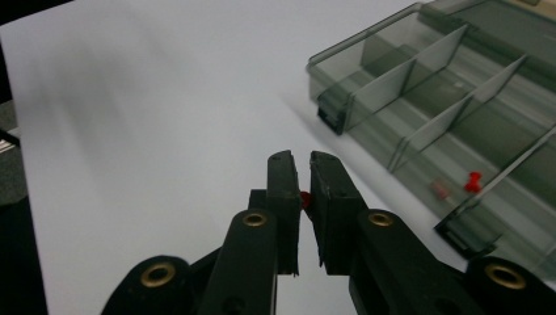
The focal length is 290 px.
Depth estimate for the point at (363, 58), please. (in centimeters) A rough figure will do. 26 cm.
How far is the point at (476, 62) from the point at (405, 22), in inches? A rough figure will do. 3 in.
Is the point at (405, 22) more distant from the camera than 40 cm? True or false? False.
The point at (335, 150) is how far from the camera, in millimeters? 221 mm.
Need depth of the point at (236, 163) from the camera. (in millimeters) 220 mm.
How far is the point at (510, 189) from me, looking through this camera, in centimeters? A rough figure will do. 19 cm.
